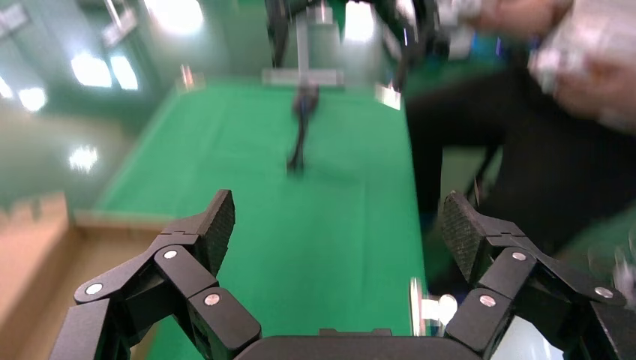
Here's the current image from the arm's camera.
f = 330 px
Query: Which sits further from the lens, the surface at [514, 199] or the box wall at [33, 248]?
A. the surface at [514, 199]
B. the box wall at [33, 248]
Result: A
